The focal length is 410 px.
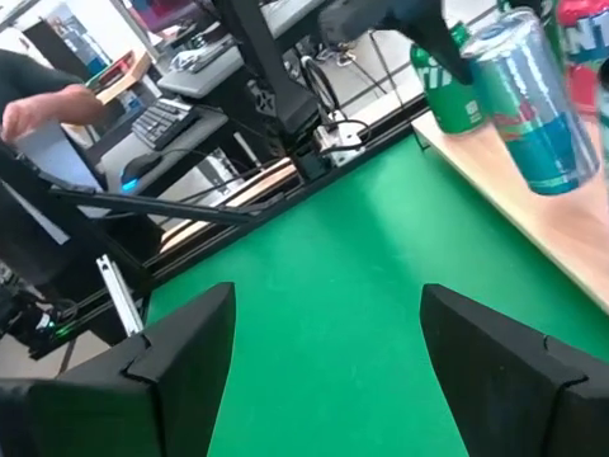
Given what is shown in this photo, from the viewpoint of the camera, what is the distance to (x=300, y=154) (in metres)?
0.65

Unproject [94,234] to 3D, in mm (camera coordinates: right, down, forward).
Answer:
(-331, 9, 634)

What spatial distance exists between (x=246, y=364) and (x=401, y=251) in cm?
22.5

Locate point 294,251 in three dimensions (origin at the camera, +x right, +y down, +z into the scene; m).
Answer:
(-0.014, 0.034, 0.590)

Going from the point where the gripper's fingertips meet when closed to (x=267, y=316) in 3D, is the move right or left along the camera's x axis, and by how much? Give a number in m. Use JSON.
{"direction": "left", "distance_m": 0.055}

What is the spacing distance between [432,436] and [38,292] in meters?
0.78

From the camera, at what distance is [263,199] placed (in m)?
0.71

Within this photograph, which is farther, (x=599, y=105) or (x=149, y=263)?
(x=149, y=263)

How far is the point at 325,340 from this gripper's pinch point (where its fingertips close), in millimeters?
355

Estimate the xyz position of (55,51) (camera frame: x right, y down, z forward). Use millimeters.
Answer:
(-2212, -1569, 3533)

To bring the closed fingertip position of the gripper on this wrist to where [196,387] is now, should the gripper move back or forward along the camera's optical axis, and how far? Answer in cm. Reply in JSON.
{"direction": "back", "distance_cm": 3.3}

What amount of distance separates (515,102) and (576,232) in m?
0.12

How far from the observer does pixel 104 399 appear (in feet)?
0.15

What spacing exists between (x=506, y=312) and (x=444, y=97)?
239 millimetres

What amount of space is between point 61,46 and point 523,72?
426.1cm

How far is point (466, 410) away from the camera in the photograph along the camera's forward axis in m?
0.09

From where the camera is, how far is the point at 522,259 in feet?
1.30

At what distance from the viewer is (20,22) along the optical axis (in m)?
3.54

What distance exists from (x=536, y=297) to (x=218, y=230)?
50.3 centimetres

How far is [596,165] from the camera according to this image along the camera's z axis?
0.32 m

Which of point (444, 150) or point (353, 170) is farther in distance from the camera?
point (353, 170)

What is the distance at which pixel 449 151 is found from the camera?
0.48 metres

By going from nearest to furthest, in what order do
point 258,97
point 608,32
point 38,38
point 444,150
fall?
1. point 608,32
2. point 444,150
3. point 258,97
4. point 38,38

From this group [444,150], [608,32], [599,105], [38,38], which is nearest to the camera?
[599,105]

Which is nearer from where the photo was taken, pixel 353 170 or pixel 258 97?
pixel 258 97

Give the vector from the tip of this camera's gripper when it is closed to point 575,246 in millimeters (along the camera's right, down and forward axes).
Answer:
(206, -4, 218)

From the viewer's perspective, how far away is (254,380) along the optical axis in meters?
0.46
